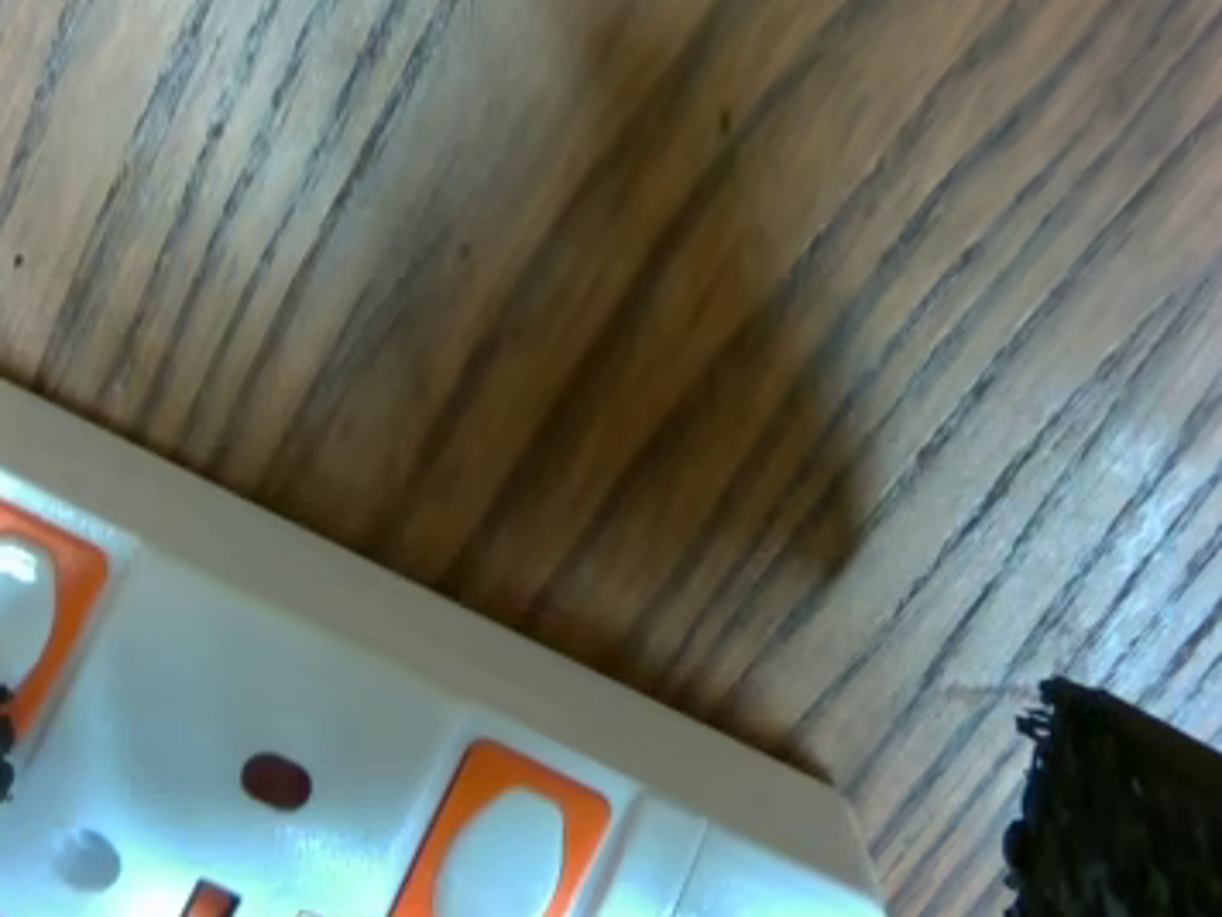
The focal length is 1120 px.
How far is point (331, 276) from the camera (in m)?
0.118
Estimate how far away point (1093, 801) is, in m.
0.087
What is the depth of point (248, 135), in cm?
11.5
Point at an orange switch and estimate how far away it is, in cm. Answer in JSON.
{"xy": [520, 825], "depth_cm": 10.6}
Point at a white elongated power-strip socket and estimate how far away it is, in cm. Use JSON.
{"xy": [334, 781], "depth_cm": 10.5}
